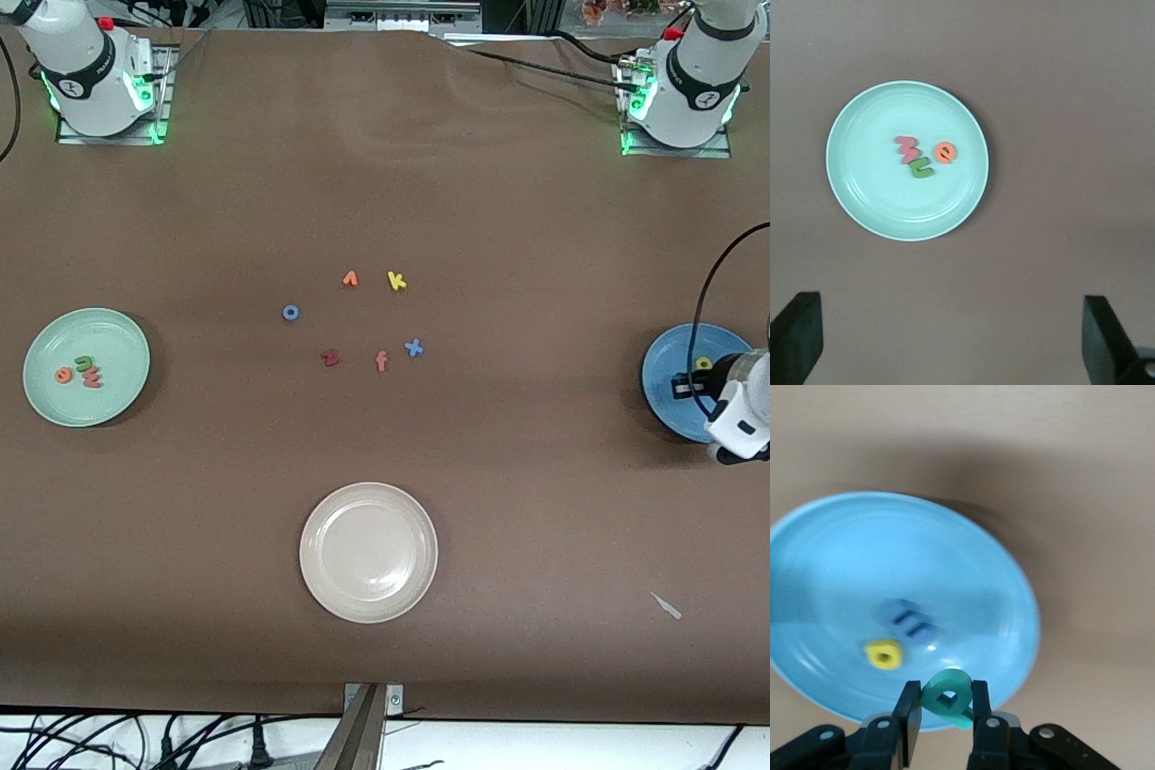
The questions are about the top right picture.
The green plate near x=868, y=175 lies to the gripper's left.
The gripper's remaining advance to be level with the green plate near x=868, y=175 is 399 mm.
